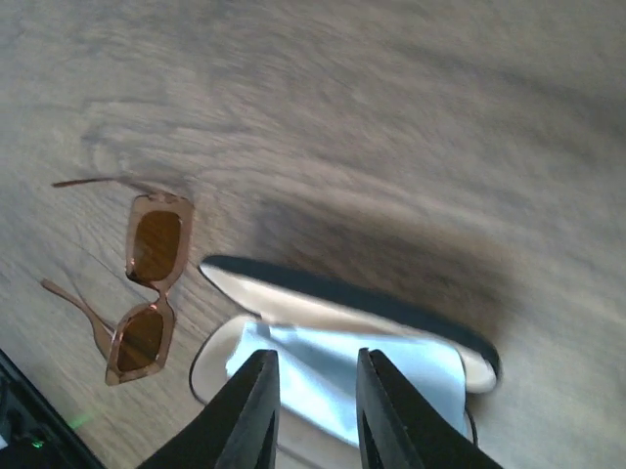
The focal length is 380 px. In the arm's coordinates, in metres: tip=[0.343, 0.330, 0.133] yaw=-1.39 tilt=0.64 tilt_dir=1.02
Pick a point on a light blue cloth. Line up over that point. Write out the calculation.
Light blue cloth: pixel (316, 359)
Going straight down, the gripper lands at: (428, 295)
Offset right in the image ≈ -0.058 m
Offset up in the image ≈ -0.038 m
Image right, in the arm's axes = (cos(yaw), sin(yaw)) = (cos(-1.39), sin(-1.39)) = (0.180, -0.984)
Image up, in the arm's axes = (-sin(yaw), cos(yaw)) = (0.984, 0.180)
Move = offset right * image right + offset up * image up = -0.058 * (0.180, -0.984) + (-0.038) * (0.984, 0.180) = (-0.048, 0.050) m
New position = tip + move = (0.343, 0.330) + (-0.048, 0.050) = (0.295, 0.380) m
Length of the move = sqrt((-0.048)^2 + 0.050^2) = 0.069 m
Lined up to begin with (within 0.02 m)? 0.069 >= 0.02, so no
